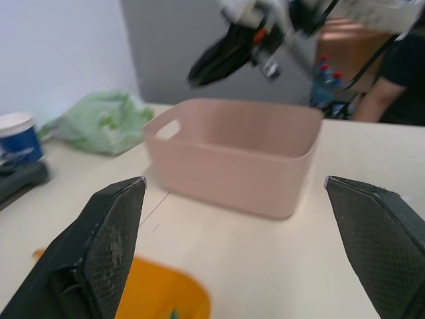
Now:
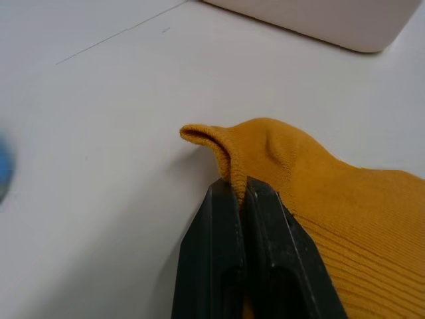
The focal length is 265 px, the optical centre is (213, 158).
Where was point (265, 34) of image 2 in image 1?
[216, 217]
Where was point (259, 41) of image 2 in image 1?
[212, 225]
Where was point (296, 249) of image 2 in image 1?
on the gripper
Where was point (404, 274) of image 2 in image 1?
out of view
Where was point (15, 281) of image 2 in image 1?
out of view
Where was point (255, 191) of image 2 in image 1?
out of view
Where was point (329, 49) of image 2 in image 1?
[257, 221]
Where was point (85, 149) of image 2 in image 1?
out of view
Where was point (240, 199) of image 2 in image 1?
out of view
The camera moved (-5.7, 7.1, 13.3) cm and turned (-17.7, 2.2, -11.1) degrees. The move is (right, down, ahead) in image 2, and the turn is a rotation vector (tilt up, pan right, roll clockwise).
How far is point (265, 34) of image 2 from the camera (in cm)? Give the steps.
In image 1: (216, 217)
Lens distortion: small
Without the rotation = (216, 217) rotated by (17.7, -2.2, 11.1) degrees = (203, 133)
Disparity in y = 133 - 34 = 99 px
Pixels from centre = 133 - 158 = -25 px
Depth = (focal length · move down - pixels from centre · move ahead) / disparity = (265 · 7.1 - (-25) · 13.3) / 99 = (1881.5 - (-332.5)) / 99 = 2214 / 99 = 22.4 cm
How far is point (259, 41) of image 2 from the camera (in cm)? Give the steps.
In image 1: (212, 225)
Lens distortion: small
Without the rotation = (212, 225) rotated by (17.7, -2.2, 11.1) degrees = (197, 140)
Disparity in y = 140 - 41 = 99 px
Pixels from centre = 140 - 158 = -18 px
Depth = (focal length · move down - pixels from centre · move ahead) / disparity = (265 · 7.1 - (-18) · 13.3) / 99 = (1881.5 - (-239.4)) / 99 = 2120.9 / 99 = 21.4 cm
